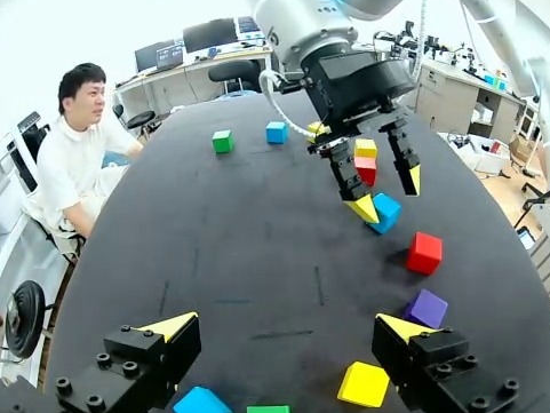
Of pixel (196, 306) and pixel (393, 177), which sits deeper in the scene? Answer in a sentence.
I think pixel (393, 177).
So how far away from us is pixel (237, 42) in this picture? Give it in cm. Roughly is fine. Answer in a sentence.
The camera is 231 cm from pixel (237, 42).
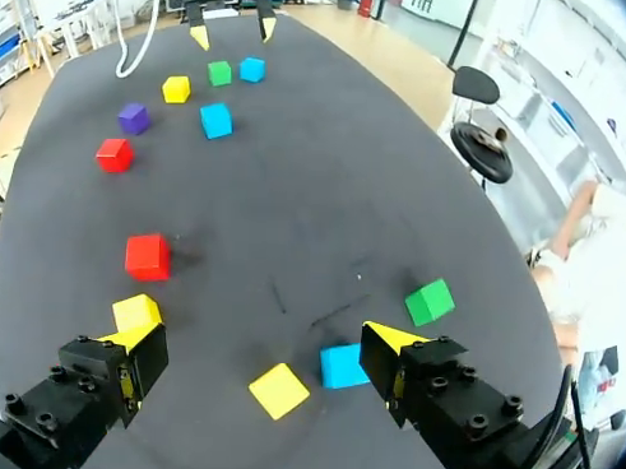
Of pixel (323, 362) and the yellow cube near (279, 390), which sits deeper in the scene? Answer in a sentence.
I think pixel (323, 362).
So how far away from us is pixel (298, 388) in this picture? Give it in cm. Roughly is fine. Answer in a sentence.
The camera is 16 cm from pixel (298, 388).
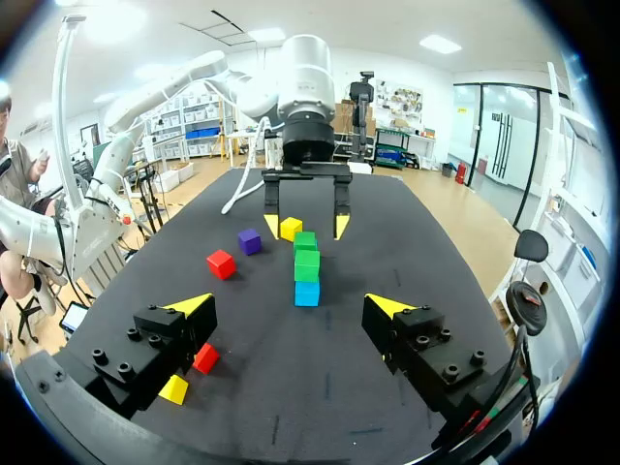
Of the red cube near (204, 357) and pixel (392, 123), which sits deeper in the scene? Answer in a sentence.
I think pixel (392, 123).
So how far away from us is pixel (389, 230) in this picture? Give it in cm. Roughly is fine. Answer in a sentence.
The camera is 41 cm from pixel (389, 230).
